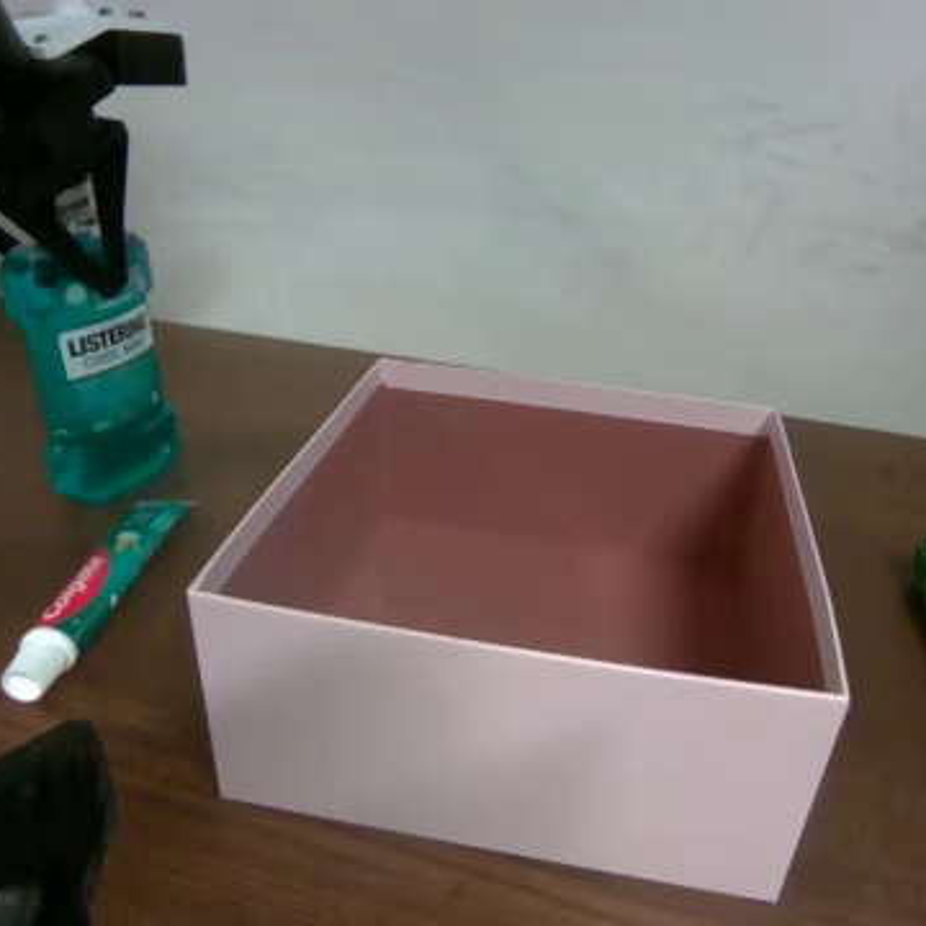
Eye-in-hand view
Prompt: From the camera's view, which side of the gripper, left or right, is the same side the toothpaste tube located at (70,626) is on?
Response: left

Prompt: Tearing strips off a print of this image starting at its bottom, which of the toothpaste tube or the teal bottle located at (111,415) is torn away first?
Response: the toothpaste tube

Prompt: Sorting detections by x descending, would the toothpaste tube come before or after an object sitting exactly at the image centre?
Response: after

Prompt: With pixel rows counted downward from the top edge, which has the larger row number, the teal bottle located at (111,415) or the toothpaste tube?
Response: the toothpaste tube

